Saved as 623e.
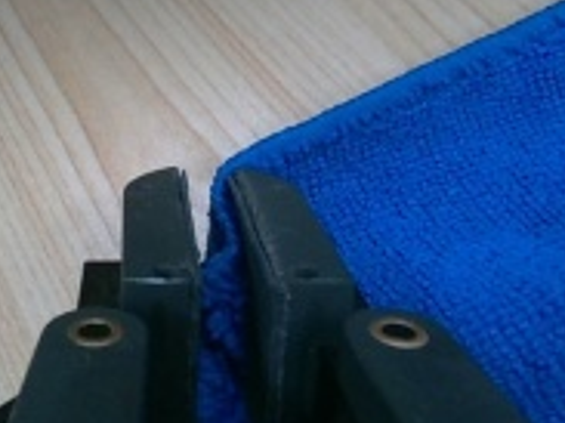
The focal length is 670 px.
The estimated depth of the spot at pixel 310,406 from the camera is 3.1 inches.
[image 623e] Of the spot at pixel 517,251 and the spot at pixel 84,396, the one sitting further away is the spot at pixel 517,251.
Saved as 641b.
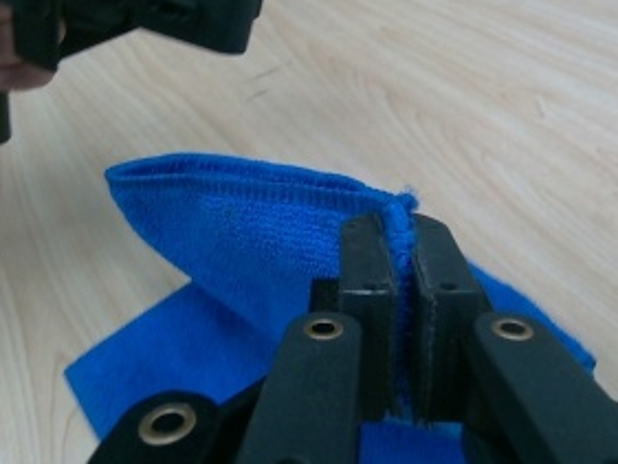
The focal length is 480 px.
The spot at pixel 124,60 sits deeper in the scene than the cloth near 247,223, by 11.2 inches.
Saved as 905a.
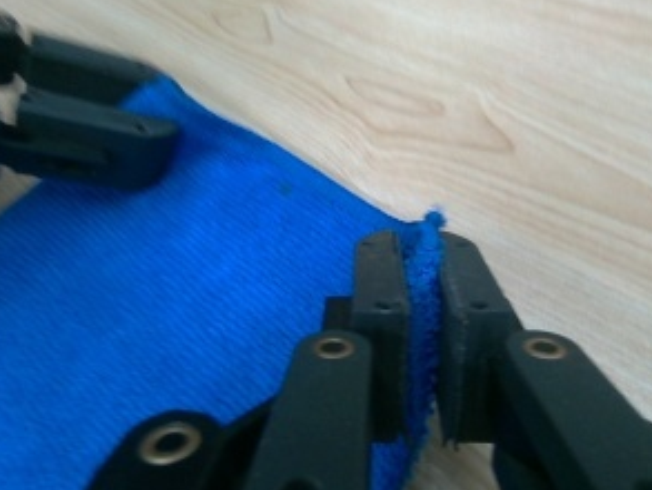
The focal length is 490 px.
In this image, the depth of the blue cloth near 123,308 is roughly 4.8 inches.
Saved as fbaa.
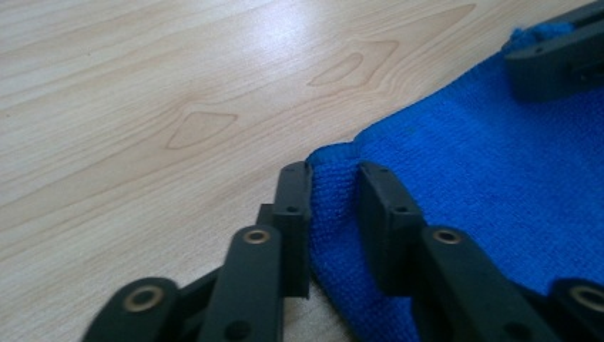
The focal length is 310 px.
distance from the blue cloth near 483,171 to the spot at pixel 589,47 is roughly 2.3 inches
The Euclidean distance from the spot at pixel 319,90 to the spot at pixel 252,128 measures 1.5 inches.
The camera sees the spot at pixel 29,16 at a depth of 6.0 inches.
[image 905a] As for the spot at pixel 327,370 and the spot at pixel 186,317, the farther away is the spot at pixel 186,317.
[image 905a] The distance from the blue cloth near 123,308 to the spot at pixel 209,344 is 1.1 inches.
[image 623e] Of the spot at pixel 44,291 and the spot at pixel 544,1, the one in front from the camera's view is the spot at pixel 44,291.
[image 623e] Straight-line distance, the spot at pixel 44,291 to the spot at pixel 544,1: 5.0 inches.
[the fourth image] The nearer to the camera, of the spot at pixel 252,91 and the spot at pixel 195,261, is the spot at pixel 195,261.
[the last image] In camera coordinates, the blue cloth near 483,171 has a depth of 4.4 inches.
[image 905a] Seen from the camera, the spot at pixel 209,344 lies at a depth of 4.3 inches.
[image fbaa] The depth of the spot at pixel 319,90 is 5.7 inches.
